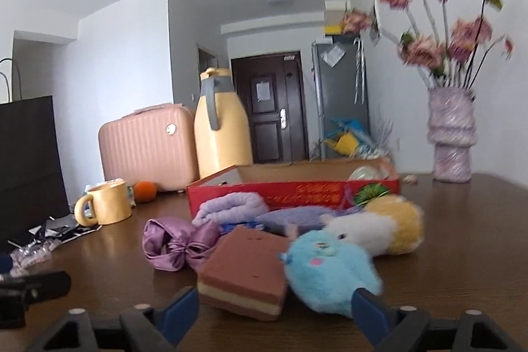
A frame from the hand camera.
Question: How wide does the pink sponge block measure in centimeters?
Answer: 6.8 cm

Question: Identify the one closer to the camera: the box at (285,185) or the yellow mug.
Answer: The box

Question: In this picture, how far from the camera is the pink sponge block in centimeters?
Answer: 23.6 cm

